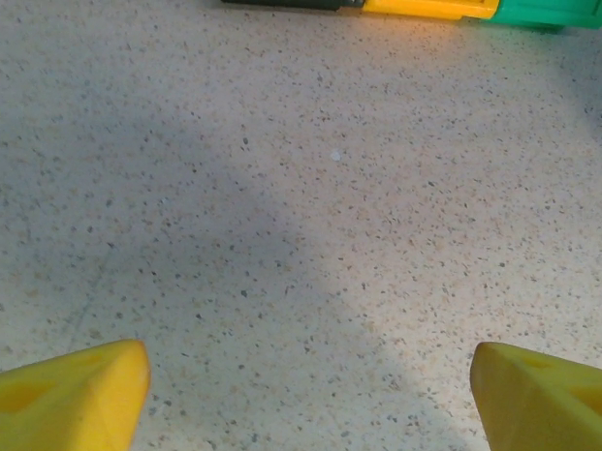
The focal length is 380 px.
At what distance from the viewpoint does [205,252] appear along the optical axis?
0.732ft

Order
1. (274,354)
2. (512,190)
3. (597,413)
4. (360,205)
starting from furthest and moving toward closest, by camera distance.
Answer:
(512,190) → (360,205) → (274,354) → (597,413)

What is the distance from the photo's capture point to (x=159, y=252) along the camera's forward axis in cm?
21.8

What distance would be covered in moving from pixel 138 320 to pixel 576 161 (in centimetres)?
35.4

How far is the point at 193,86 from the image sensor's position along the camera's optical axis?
0.269 meters

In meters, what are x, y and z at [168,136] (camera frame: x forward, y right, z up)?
(0.249, -0.088, 0.059)

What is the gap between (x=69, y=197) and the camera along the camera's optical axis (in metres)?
0.220

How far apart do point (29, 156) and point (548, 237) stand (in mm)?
354

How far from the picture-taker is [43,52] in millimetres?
256

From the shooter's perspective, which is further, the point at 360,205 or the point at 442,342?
the point at 360,205

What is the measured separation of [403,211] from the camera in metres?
0.261

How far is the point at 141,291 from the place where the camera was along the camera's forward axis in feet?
0.682

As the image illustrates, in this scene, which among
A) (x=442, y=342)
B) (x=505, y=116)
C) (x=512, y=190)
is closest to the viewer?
(x=442, y=342)

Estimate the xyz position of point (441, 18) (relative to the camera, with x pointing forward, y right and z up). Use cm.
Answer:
(35.4, 13.4, 19.7)

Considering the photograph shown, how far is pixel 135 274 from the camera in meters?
0.211

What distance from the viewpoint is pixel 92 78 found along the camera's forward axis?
25.5cm

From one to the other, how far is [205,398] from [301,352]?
5.5 cm

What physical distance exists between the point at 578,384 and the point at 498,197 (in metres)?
0.240

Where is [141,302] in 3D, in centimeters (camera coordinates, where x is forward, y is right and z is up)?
(20.5, -8.7, -4.2)

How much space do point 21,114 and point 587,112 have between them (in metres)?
0.453

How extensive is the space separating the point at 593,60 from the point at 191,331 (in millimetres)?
453

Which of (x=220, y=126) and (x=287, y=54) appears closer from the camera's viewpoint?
(x=220, y=126)

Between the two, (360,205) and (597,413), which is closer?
(597,413)
